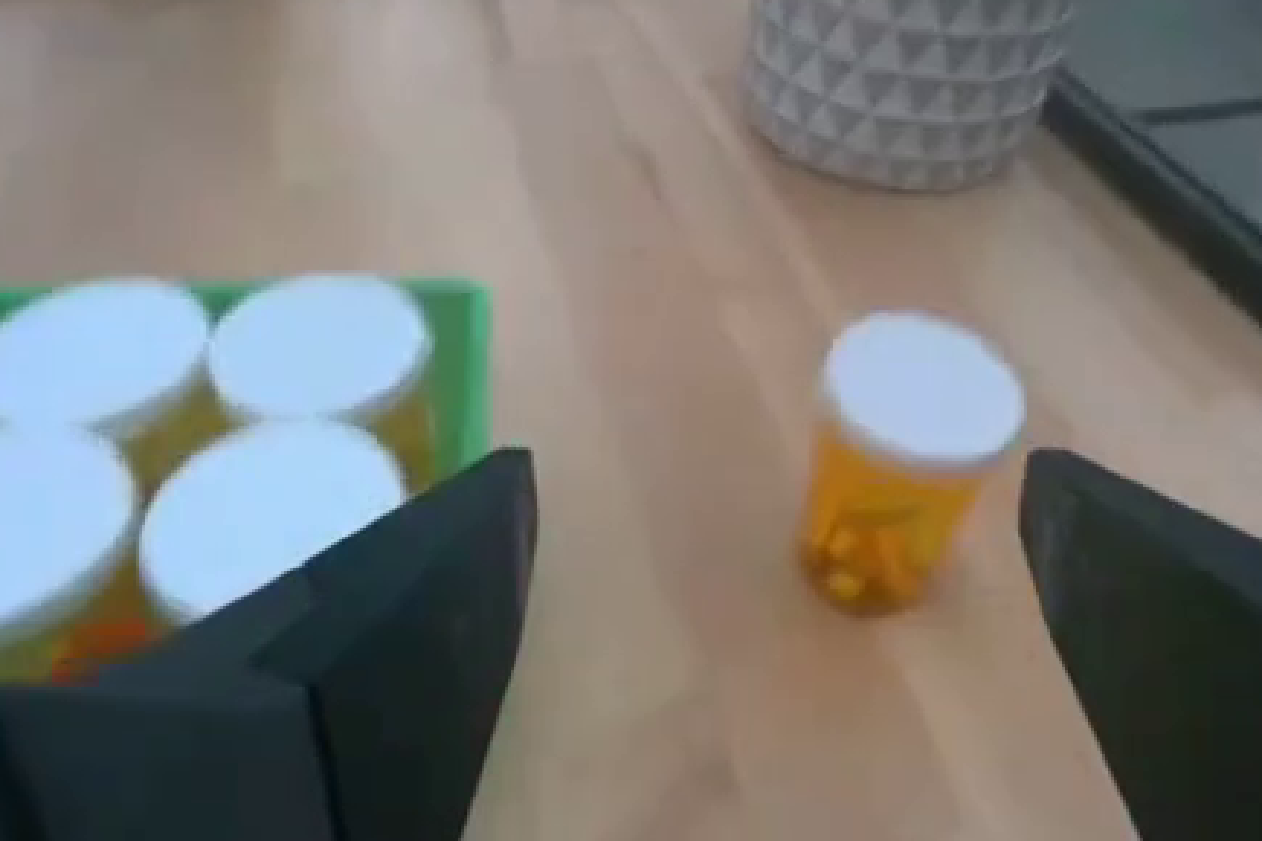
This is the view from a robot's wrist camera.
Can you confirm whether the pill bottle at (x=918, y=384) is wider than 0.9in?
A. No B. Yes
B
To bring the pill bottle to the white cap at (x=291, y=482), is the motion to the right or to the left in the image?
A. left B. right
A
